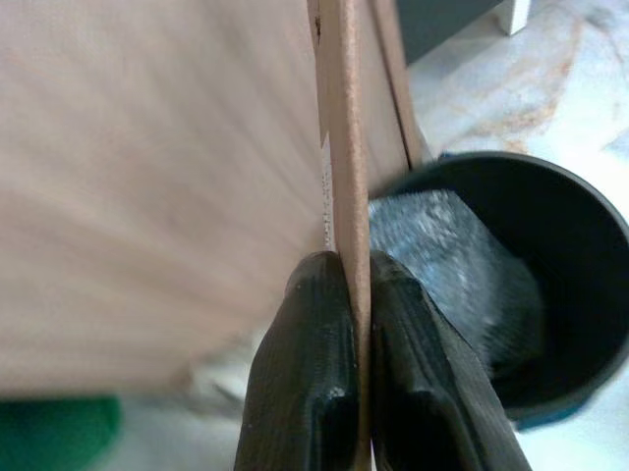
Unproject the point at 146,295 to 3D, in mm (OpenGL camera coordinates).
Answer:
(-192, -69, -449)

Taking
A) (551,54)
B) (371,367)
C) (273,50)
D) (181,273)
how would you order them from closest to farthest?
(371,367) → (273,50) → (181,273) → (551,54)

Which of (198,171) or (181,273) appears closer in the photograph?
(198,171)

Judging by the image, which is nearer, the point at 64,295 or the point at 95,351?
the point at 64,295

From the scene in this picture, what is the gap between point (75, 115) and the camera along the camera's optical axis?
251 mm

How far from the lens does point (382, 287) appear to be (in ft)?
0.225

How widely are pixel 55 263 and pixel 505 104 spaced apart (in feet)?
2.550

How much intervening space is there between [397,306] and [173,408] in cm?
86.2

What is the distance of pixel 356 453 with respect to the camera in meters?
0.062

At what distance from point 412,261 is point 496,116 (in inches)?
18.36

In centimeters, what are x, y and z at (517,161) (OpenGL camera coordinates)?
(22.7, 8.4, -44.9)

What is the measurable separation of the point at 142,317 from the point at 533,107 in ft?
2.477

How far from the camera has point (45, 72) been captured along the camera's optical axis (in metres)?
0.223

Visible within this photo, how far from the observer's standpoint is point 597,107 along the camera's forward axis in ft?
2.321

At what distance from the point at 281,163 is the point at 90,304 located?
246mm

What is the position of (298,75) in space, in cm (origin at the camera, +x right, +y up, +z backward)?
(-1.5, 12.7, -31.4)

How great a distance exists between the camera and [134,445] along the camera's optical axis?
0.812 metres

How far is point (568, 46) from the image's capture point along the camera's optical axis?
0.763m

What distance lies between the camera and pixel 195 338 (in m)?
0.609

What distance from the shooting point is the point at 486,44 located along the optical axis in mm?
821

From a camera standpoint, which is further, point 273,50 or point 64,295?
point 64,295

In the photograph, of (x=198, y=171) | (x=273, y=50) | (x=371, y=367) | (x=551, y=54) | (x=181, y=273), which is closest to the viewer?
(x=371, y=367)

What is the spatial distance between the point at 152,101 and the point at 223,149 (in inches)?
3.02
